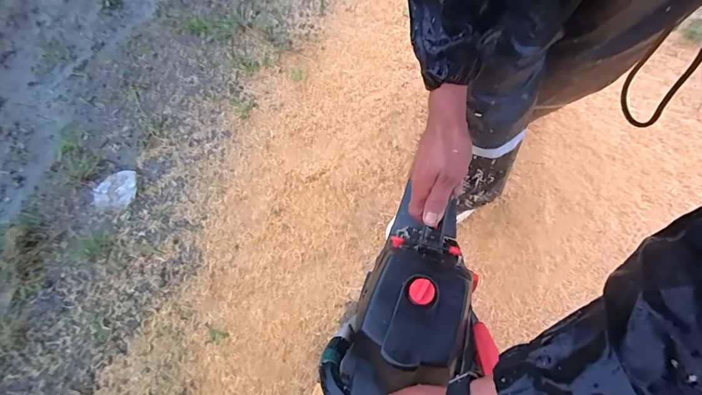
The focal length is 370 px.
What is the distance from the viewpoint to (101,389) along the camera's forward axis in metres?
0.900

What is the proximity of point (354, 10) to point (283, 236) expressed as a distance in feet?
3.743

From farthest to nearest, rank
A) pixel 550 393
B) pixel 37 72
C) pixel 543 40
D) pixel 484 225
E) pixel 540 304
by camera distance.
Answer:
pixel 37 72
pixel 484 225
pixel 540 304
pixel 543 40
pixel 550 393

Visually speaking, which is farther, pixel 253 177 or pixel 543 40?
pixel 253 177

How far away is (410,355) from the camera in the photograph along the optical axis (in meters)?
0.369

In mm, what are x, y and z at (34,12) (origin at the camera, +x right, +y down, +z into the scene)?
(-1628, -951, 1897)

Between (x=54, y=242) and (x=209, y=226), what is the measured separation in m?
0.482

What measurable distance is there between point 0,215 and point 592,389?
160.1 centimetres

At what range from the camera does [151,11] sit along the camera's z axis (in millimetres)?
1825

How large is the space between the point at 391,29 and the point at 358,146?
654mm

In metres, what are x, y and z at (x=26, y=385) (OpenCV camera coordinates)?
(-0.803, 0.465, 0.913)

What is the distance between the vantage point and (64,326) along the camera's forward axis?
977 mm

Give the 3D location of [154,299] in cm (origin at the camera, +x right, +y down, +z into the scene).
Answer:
(-53.2, 27.7, 99.7)

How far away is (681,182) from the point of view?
103.9 centimetres

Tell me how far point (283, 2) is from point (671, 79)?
1.581 m

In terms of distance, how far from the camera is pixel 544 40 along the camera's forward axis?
20.34 inches

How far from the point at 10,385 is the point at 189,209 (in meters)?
0.597

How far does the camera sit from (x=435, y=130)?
443 mm

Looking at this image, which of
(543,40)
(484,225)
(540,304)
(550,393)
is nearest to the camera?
(550,393)

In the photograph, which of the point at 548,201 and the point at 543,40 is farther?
the point at 548,201

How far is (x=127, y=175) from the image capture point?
3.939 feet

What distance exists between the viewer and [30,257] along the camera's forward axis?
1.087 m

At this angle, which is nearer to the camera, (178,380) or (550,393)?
(550,393)
